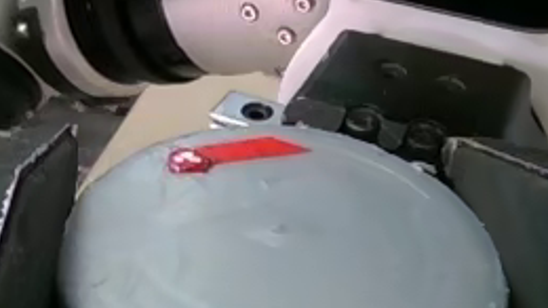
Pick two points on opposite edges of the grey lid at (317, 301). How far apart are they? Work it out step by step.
Physical size ≈ 4.1 cm
Edge pixels: (62, 301), (504, 301)
Apparent size = 504 - 62 = 442 px
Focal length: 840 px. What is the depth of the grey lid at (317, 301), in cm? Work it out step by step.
Distance from the camera = focal length × physical size / apparent size = 840 × 4.1 / 442 = 7.8 cm
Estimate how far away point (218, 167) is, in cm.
9.4
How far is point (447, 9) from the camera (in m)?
0.137
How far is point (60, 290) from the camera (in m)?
0.079
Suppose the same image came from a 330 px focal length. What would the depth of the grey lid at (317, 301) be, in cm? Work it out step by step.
Distance from the camera = focal length × physical size / apparent size = 330 × 4.1 / 442 = 3.1 cm
